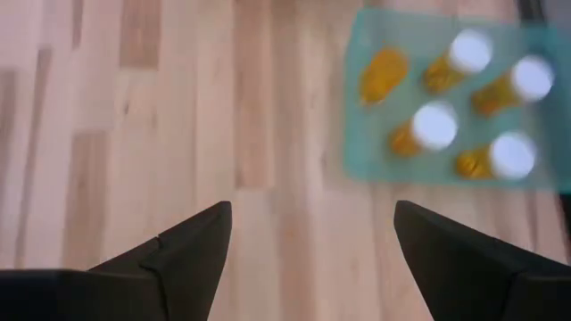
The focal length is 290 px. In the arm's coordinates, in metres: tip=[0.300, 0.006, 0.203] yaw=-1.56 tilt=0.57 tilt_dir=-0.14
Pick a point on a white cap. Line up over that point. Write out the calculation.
White cap: at (434, 125)
Going straight down, the gripper lands at: (276, 218)
Gap right in the image: about 0.159 m
Gap up in the image: about 0.093 m
Image right, in the arm's axes = (cos(yaw), sin(yaw)) = (cos(-1.56), sin(-1.56)) = (0.011, -1.000)
Image up, in the arm's axes = (-sin(yaw), cos(yaw)) = (1.000, 0.011)
Move = gap right * image right + gap up * image up = 0.159 * (0.011, -1.000) + 0.093 * (1.000, 0.011) = (0.095, -0.158) m
New position = tip + move = (0.300, 0.006) + (0.095, -0.158) = (0.395, -0.152) m
Length of the move = sqrt(0.095^2 + (-0.158)^2) = 0.184 m
Lined up before moving (within 0.02 m)? 0.184 >= 0.02, so no
